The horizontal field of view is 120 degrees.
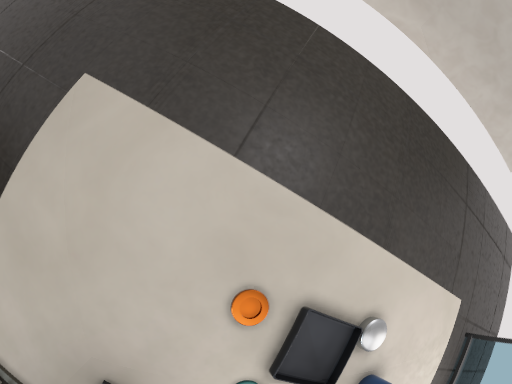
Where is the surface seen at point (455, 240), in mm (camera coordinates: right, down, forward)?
(2011, 489, 1850)

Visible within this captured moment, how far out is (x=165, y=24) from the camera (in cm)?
141.9

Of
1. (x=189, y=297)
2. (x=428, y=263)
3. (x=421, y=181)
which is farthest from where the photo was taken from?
(x=421, y=181)

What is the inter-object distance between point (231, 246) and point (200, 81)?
1253mm

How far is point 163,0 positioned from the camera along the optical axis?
4.797ft

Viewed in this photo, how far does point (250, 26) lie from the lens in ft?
5.312

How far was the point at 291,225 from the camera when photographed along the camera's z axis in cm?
53.2

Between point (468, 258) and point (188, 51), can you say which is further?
point (468, 258)

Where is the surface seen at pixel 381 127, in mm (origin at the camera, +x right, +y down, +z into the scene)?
(1030, -529, 1774)

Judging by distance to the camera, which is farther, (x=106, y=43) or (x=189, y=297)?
(x=106, y=43)

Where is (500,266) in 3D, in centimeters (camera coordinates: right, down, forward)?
(366.0, 111.5, 220.8)

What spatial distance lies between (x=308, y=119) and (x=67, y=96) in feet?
4.628

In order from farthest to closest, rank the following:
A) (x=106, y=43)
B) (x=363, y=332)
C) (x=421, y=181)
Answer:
(x=421, y=181)
(x=106, y=43)
(x=363, y=332)

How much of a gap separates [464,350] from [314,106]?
3040 mm

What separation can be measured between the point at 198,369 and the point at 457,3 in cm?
386.3

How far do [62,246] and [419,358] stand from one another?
3.563 ft

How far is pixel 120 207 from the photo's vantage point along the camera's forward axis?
1.433 ft

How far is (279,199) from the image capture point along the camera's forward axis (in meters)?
0.536

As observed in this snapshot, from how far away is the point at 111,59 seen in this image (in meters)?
1.256

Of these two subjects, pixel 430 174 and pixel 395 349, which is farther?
pixel 430 174

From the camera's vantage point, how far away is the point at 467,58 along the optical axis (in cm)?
209.3

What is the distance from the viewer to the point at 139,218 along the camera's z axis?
17.49 inches

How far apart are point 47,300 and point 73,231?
0.171 metres
